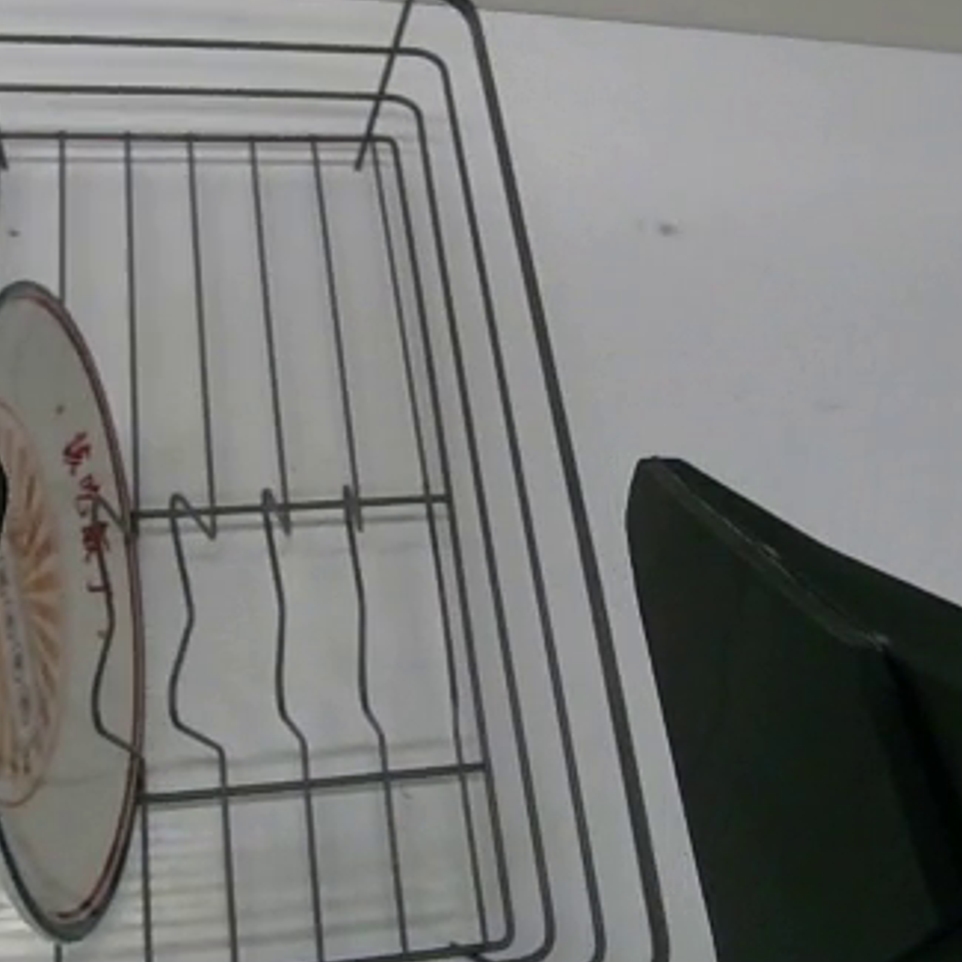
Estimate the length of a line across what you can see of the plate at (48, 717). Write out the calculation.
Real span: about 19.3 cm
Opposite edges: (45, 291), (50, 933)
Apparent span = sqrt((50 - 45)^2 + (933 - 291)^2) = 642 px
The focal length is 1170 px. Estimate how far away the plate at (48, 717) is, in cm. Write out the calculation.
Distance = focal length * real span / apparent span = 1170 * 19.3 / 642 = 35.2 cm
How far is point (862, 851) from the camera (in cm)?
8.0
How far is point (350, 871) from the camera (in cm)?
43.9
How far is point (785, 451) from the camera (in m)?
0.557
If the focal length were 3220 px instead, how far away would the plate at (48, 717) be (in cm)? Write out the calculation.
Distance = focal length * real span / apparent span = 3220 * 19.3 / 642 = 96.8 cm
